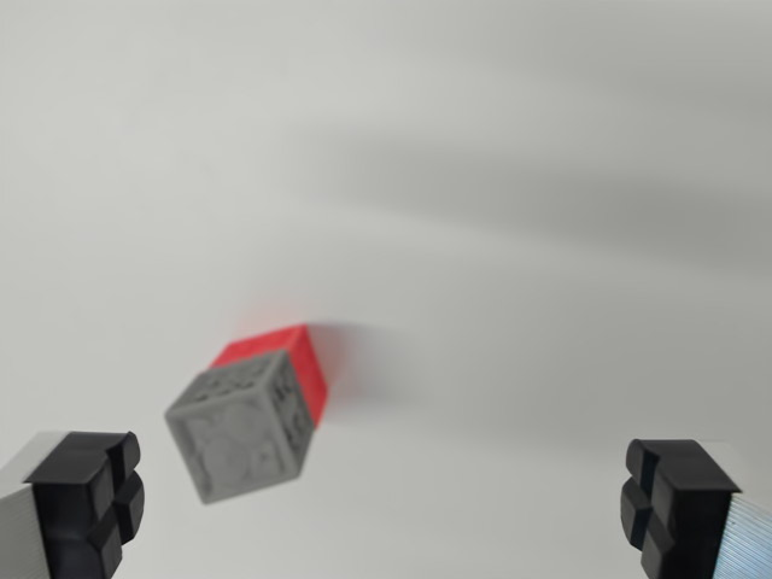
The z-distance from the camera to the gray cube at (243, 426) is 30.6 centimeters.
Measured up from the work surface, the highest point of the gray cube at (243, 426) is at 10.8 centimeters.
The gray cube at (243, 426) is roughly 7.1 centimeters across.
